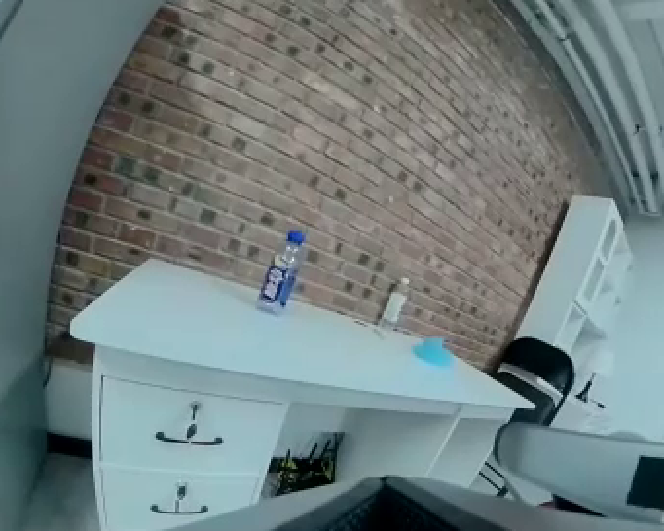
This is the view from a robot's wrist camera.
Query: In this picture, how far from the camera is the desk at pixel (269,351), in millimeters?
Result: 494 mm
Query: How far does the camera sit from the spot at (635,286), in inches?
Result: 69.9 in
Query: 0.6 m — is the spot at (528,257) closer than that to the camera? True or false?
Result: false
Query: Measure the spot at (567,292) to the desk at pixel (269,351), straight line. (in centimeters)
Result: 162.7 cm
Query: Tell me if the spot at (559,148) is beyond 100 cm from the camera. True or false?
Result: true
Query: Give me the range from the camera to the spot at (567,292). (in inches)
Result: 52.2 in
